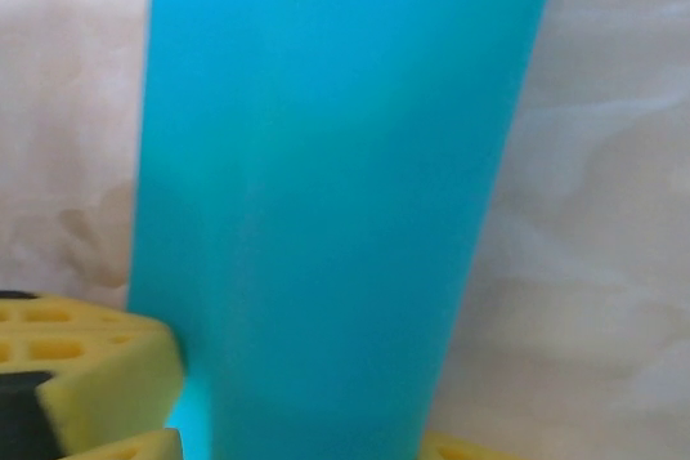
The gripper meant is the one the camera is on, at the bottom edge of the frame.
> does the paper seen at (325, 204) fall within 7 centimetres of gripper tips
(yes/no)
Yes.
